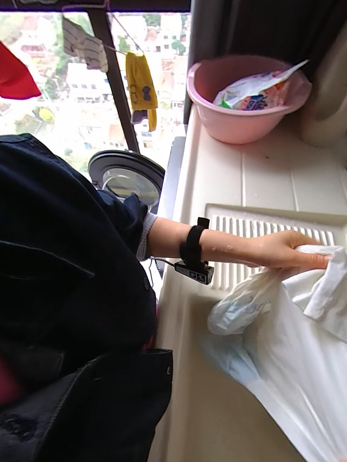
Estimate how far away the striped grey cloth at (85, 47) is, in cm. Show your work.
Opposite edges: (63, 15), (106, 73)
Actual span ≈ 26.4 cm
Apparent span = √((106 - 63)² + (73 - 15)²) = 72 px
Focal length ≈ 190 px
Depth = focal length · actual span / apparent span = 190 · 26.4 / 72 = 69.7 cm
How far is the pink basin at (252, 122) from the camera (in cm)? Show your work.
Opposite edges: (186, 87), (311, 87)
Actual span ≈ 40.1 cm
Apparent span = 311 - 186 = 125 px
Depth = focal length · actual span / apparent span = 190 · 40.1 / 125 = 61.0 cm
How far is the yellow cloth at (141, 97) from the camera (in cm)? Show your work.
Opposite edges: (140, 54), (149, 131)
Actual span ≈ 33.3 cm
Apparent span = √((149 - 140)² + (131 - 54)²) = 78 px
Depth = focal length · actual span / apparent span = 190 · 33.3 / 78 = 81.1 cm
